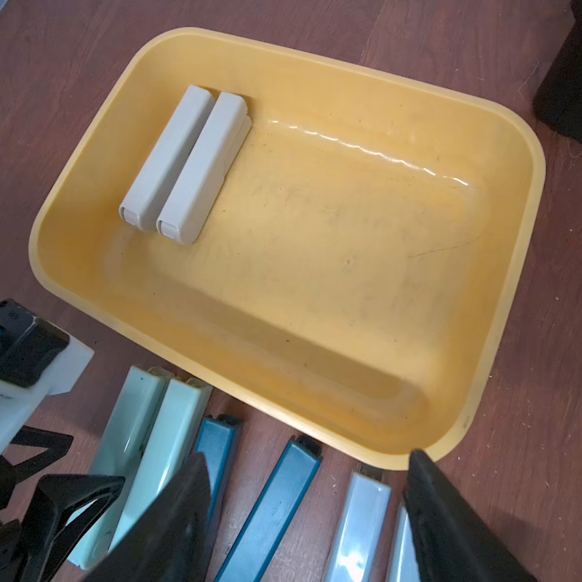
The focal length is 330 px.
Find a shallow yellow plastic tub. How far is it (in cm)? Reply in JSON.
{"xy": [333, 299], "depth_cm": 28.6}
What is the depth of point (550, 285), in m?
0.27
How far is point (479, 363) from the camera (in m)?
0.20
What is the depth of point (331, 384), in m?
0.27
